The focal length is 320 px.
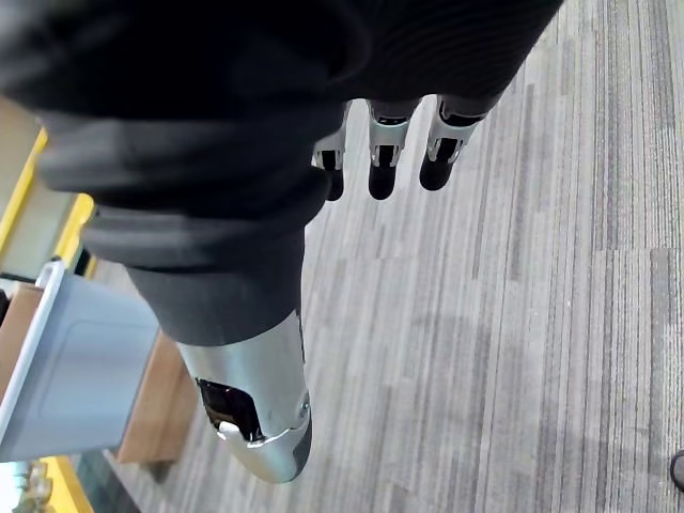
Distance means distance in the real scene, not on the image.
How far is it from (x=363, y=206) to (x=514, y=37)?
3.091 feet

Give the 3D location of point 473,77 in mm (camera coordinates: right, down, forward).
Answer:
(32, -44, 74)

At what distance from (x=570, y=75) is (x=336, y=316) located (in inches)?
31.19

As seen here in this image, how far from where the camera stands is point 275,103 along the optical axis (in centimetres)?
4.5

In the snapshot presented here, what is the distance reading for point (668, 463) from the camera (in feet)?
1.39

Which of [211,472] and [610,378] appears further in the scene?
[211,472]

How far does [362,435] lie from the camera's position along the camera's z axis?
748 mm

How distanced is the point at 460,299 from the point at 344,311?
0.33 m

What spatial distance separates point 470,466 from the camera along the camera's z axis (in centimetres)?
58.5

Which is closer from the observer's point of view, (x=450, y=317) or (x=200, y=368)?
(x=200, y=368)

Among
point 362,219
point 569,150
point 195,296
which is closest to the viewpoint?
point 195,296

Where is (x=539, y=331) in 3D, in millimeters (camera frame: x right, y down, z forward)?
(375, 114, 585)

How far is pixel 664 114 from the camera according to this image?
0.56m

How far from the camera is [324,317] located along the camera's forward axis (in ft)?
3.13

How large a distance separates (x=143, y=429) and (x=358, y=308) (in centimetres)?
80.4

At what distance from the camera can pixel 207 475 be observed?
1085mm

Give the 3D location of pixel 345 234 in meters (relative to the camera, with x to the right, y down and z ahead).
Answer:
(0.040, -0.108, 1.012)

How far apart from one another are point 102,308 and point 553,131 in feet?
4.15

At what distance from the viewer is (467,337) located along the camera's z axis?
2.179 feet

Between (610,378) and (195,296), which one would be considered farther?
(610,378)

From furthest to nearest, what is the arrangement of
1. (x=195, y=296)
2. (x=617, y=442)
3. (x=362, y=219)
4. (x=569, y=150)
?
(x=362, y=219), (x=569, y=150), (x=617, y=442), (x=195, y=296)

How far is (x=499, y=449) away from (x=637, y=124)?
0.64 m

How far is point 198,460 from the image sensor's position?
114.7 cm
